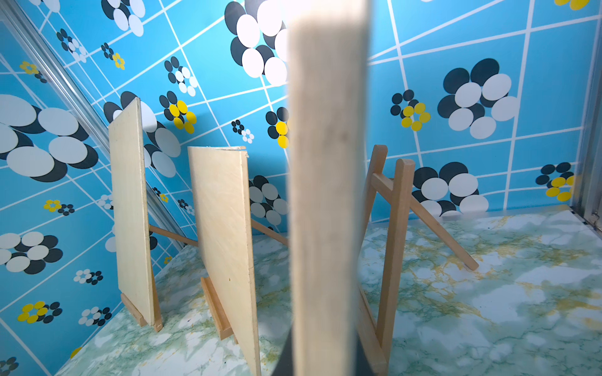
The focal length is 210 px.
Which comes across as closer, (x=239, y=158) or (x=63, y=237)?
(x=239, y=158)

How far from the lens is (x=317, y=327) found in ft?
0.181

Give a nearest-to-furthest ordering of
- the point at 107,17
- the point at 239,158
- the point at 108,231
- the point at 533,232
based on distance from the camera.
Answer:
the point at 239,158, the point at 533,232, the point at 107,17, the point at 108,231

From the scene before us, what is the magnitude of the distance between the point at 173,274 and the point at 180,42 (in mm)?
624

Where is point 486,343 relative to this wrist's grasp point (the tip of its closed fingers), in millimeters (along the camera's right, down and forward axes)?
(227, 146, 181)

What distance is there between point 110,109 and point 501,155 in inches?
41.67

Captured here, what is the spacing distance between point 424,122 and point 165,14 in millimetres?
616

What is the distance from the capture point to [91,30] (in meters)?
0.549

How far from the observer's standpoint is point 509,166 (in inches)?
16.71

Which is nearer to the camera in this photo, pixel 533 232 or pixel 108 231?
pixel 533 232

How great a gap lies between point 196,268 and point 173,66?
539mm

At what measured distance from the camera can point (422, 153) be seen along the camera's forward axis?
0.460 m

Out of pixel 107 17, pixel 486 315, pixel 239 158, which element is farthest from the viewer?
pixel 107 17

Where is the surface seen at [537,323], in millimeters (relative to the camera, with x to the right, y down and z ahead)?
(294, 171, 275)

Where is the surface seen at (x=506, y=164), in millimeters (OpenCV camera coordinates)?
(389, -37, 425)

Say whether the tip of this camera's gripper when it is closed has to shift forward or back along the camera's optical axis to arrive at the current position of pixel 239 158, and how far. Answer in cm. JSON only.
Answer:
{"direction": "forward", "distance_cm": 14.1}

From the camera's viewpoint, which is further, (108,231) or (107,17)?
(108,231)

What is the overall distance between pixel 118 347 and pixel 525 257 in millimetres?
855

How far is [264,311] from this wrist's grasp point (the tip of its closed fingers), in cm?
40.5

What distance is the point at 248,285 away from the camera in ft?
0.850

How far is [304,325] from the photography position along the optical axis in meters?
0.056

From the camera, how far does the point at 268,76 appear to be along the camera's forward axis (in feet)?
1.567

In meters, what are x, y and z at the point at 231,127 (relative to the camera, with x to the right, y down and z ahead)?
(-0.219, -0.144, 0.568)

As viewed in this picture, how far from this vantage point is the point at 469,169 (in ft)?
1.470

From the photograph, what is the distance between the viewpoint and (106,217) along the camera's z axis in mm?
669

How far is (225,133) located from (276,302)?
0.425 meters

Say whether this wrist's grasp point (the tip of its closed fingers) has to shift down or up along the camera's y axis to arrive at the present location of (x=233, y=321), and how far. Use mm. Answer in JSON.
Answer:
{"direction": "down", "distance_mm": 164}
